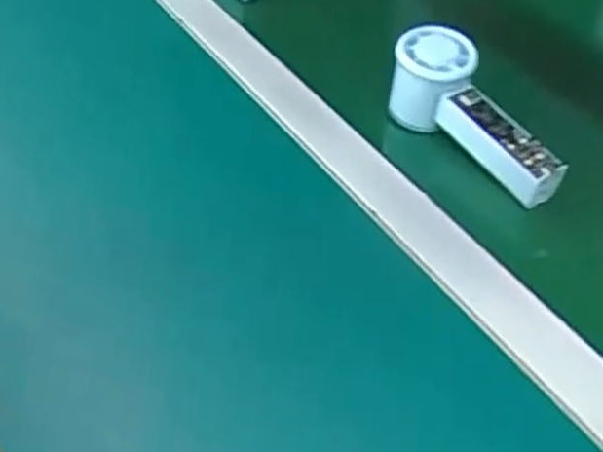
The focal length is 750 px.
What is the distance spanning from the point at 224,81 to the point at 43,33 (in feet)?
1.19

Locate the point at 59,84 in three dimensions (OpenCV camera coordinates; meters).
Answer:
(-0.303, -0.178, 0.937)

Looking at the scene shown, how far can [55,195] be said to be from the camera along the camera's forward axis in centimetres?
111.8

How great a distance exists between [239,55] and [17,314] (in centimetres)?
77.1

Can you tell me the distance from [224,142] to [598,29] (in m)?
0.49

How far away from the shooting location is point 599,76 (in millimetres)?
1009

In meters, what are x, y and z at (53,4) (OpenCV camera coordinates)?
(-0.284, -0.254, 0.854)

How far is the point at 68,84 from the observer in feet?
3.05

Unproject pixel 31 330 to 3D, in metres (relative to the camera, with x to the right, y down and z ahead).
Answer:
(-0.448, 0.174, 1.238)

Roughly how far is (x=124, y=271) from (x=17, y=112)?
0.28 m

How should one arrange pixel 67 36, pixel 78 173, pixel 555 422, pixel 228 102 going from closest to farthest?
1. pixel 555 422
2. pixel 228 102
3. pixel 67 36
4. pixel 78 173

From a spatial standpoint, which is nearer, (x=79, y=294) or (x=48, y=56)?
(x=48, y=56)

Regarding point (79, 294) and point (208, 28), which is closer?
point (208, 28)

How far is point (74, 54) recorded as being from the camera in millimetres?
871

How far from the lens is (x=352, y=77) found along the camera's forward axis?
2.354 feet

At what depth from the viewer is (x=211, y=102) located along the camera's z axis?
0.70m

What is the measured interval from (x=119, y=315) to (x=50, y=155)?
251mm

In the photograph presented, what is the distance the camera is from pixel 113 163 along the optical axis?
0.98 m

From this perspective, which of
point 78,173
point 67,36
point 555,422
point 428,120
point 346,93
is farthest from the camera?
point 78,173

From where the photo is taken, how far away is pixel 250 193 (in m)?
0.78

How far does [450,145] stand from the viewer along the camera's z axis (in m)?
0.53

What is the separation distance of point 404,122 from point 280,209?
0.643ft

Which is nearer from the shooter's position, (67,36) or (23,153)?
(67,36)
